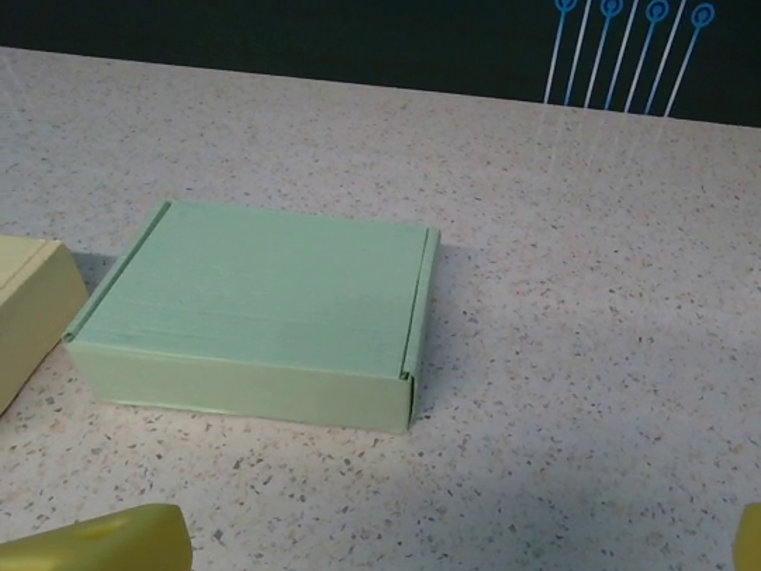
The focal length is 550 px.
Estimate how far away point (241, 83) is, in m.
0.481
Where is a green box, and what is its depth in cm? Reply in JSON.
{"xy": [260, 315], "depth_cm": 24.6}
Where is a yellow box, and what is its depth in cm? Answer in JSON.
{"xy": [28, 315], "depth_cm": 25.5}
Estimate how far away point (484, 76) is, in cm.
48.6
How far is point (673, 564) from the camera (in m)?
0.226
